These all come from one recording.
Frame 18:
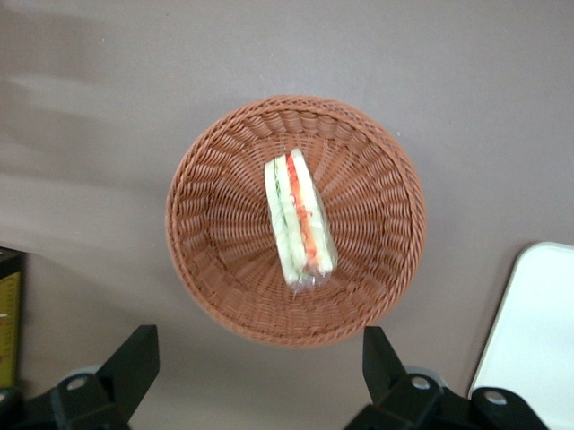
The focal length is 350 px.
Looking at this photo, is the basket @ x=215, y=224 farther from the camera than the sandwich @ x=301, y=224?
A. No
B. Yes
B. Yes
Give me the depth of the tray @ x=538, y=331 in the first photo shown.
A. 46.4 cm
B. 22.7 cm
A. 46.4 cm
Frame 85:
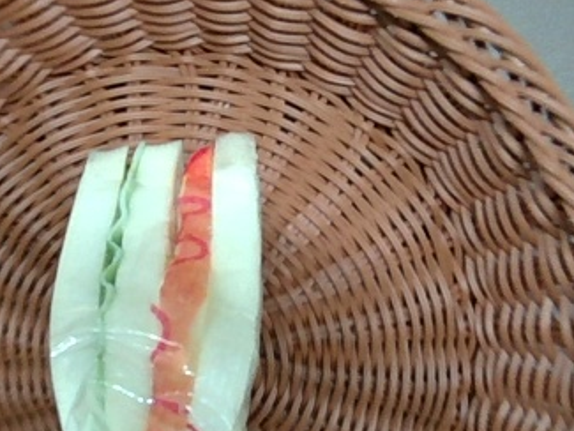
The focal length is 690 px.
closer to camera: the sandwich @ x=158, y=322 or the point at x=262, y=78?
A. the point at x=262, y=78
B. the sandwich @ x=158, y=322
B. the sandwich @ x=158, y=322
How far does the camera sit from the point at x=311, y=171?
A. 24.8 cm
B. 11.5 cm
A. 24.8 cm
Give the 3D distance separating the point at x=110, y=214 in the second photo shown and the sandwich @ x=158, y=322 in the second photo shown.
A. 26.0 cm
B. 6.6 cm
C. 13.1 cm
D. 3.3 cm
D. 3.3 cm
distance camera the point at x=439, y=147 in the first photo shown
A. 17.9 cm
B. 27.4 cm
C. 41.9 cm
C. 41.9 cm
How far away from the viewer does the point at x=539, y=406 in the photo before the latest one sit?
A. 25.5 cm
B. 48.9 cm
B. 48.9 cm
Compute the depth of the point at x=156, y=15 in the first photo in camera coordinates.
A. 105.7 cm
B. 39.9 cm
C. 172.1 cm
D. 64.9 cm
B. 39.9 cm
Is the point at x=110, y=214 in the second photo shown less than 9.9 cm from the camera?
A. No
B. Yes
A. No
